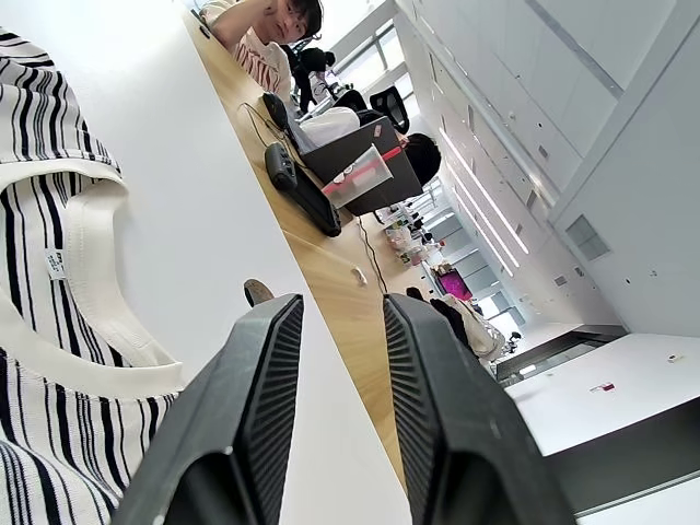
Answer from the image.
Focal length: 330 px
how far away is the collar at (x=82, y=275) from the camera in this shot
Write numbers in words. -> One hundred eighty-four millimetres.
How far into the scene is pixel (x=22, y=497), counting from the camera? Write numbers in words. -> One hundred twelve millimetres.
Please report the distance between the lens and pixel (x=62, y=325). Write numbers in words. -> One hundred sixty-one millimetres.
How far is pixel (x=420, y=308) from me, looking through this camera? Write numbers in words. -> Eighty millimetres.
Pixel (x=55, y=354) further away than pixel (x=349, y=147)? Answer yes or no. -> No.
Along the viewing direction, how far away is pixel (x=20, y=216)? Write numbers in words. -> One hundred seventy millimetres.
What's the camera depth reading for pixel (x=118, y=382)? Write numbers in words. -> One hundred sixty-four millimetres.
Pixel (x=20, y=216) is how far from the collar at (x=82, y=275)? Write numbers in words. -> Forty millimetres.
